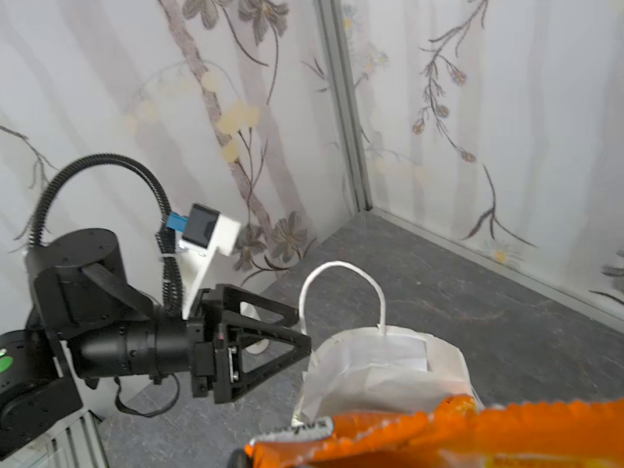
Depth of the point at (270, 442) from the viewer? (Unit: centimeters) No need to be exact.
9 centimeters
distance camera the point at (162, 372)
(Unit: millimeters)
320 millimeters
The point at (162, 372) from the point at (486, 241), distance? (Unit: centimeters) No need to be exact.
64 centimeters
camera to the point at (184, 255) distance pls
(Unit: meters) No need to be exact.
0.31 meters
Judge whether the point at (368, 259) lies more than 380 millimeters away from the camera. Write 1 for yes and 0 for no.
1
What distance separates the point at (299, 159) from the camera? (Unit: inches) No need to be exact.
33 inches
